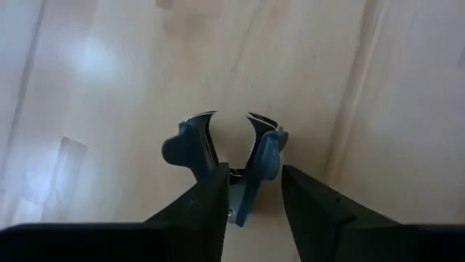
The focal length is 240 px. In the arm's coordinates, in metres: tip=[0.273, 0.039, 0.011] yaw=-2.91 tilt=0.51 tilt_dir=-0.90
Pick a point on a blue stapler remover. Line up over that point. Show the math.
Blue stapler remover: at (269, 156)
Where the gripper would land: (256, 174)
Gap right in the image ≈ 0.007 m
Gap up in the image ≈ 0.009 m
Image right, in the arm's axes = (cos(yaw), sin(yaw)) = (cos(-2.91), sin(-2.91)) = (-0.973, -0.230)
Image up, in the arm's axes = (-sin(yaw), cos(yaw)) = (0.230, -0.973)
Move = gap right × image right + gap up × image up = 0.007 × (-0.973, -0.230) + 0.009 × (0.230, -0.973) = (-0.005, -0.010) m
Goal = tip + move = (0.273, 0.039) + (-0.005, -0.010) = (0.268, 0.029) m
Distance to move = √((-0.005)² + (-0.010)²) = 0.011 m
Lined up before moving (within 0.02 m)? 0.011 < 0.02, so yes
